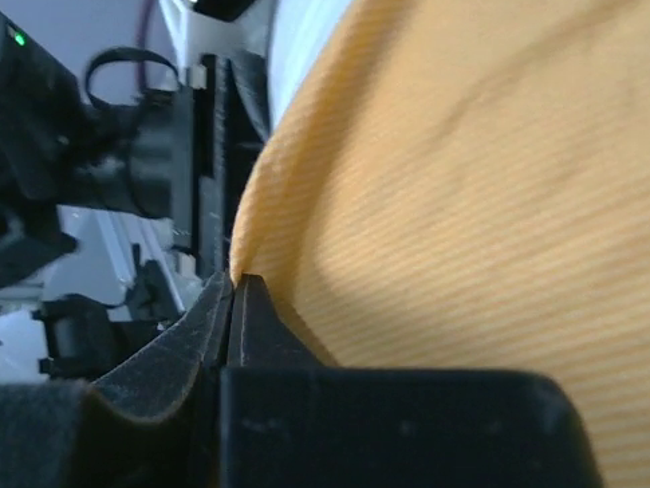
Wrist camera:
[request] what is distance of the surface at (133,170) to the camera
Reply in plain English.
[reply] Estimated at 26.1 centimetres.
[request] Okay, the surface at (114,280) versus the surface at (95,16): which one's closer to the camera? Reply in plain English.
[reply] Pretty sure it's the surface at (95,16).
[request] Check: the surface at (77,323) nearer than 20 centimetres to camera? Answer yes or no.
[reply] no
